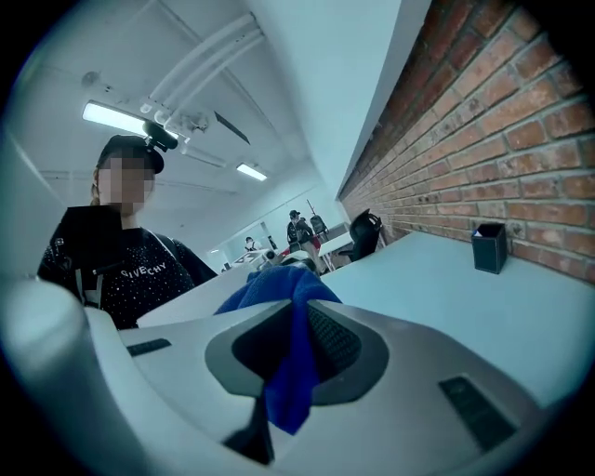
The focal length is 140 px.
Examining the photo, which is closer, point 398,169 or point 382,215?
point 398,169

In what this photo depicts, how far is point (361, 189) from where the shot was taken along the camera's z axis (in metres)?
1.625

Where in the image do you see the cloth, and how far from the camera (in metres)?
[299, 357], 0.090 metres

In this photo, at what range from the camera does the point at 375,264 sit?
0.747 metres

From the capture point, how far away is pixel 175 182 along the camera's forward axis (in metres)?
2.655

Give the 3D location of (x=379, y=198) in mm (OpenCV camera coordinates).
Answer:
(776, -326, 1210)

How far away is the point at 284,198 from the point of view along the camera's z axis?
4.726 meters

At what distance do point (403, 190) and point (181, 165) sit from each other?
12.214ft

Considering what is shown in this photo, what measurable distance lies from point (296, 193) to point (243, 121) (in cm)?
282.0

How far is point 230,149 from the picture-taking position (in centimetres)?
210.0

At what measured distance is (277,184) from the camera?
472.3 cm

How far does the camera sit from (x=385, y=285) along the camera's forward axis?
527mm

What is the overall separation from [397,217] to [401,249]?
0.428 metres

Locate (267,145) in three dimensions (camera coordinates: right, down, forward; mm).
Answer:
(-743, -2085, 2999)

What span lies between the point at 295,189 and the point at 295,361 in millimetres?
4785

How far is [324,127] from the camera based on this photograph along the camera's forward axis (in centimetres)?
116.8

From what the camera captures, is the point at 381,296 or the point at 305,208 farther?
the point at 305,208

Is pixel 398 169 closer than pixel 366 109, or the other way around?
pixel 366 109
